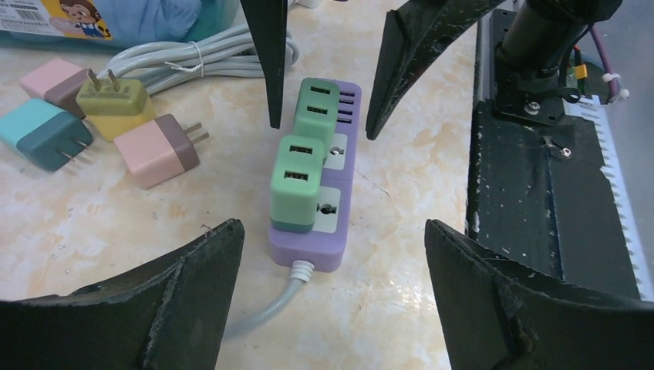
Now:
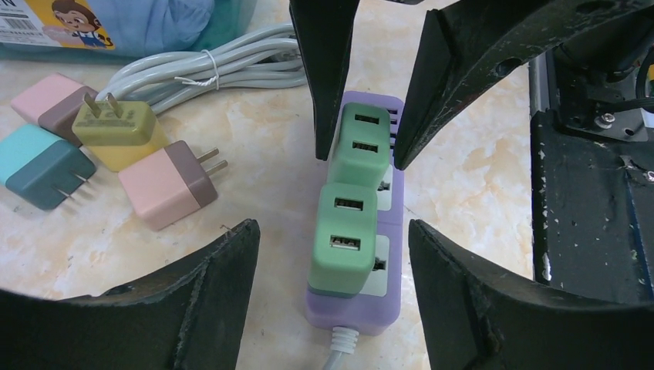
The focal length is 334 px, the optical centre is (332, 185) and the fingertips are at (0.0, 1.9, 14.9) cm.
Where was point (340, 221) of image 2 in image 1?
[293, 162]
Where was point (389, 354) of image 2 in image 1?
[340, 287]
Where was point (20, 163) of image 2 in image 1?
[29, 128]
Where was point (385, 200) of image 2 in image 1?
[339, 162]
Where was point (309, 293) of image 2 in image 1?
[272, 229]
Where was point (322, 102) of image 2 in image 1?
[269, 72]
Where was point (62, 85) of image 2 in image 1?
[66, 67]
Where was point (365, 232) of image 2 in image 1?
[314, 170]
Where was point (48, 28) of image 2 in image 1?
[55, 19]
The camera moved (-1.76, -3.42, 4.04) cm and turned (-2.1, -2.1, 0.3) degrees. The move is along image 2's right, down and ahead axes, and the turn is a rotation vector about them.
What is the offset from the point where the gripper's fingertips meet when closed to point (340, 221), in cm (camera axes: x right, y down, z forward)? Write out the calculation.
In image 1: (293, 162)
Lens distortion: small
Corrected for the turn = (293, 162) rotated by (2.1, 2.1, -0.3) degrees = (305, 150)
Shift in y = 150 - 221 = -71 px
Pixels from centre = 150 - 185 = -35 px
Depth = (focal length * move down - pixels from centre * move ahead) / shift = (334 * (-3.42) - (-35) * 4.04) / (-71) = (-1142.28 - (-141.4)) / (-71) = -1000.88 / (-71) = 14.1 cm
Right of the camera = (x - centre x) * depth / focal length = (340 - 332) * 14.1 / 334 = 0.3 cm
Down from the camera = (y - centre y) * depth / focal length = (221 - 185) * 14.1 / 334 = 1.5 cm
Offset = (right, down, depth) - fingertips = (0.3, 1.5, 14.1) - (0.0, 1.9, 14.9) = (0.3, -0.4, -0.8) cm
If I closed now, would that point be between the fingertips? yes
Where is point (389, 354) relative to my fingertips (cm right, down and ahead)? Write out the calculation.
In image 1: (340, 287)
Lens distortion: small
Corrected for the turn = (340, 287) rotated by (2.1, 2.1, -0.3) degrees = (353, 274)
Shift in y = 274 - 354 = -80 px
Pixels from centre = 274 - 185 = 89 px
Depth = (focal length * move down - pixels from centre * move ahead) / shift = (334 * (-3.42) - 89 * 4.04) / (-80) = (-1142.28 - 359.56) / (-80) = -1501.84 / (-80) = 18.8 cm
Right of the camera = (x - centre x) * depth / focal length = (389 - 332) * 18.8 / 334 = 3.2 cm
Down from the camera = (y - centre y) * depth / focal length = (354 - 185) * 18.8 / 334 = 9.5 cm
Offset = (right, down, depth) - fingertips = (3.2, 9.5, 18.8) - (0.0, 1.9, 14.9) = (3.2, 7.6, 3.9) cm
If I closed now, would that point be between the fingertips? no
